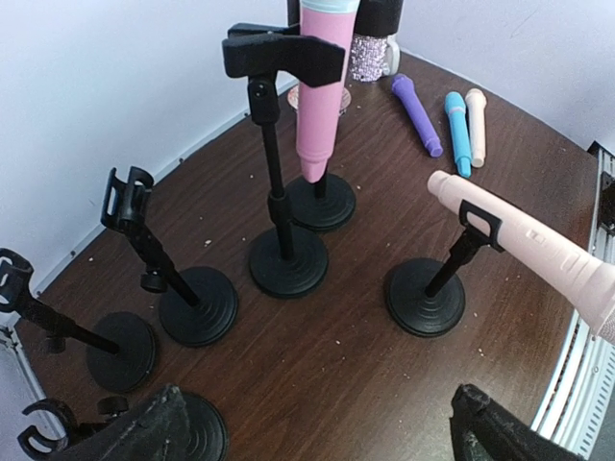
[INFO] the close stand at pixel x=426, y=295 fingertip range: 340 mm.
[INFO] the microphone at pixel x=575, y=273 side-to-side offset: Right 168 mm.
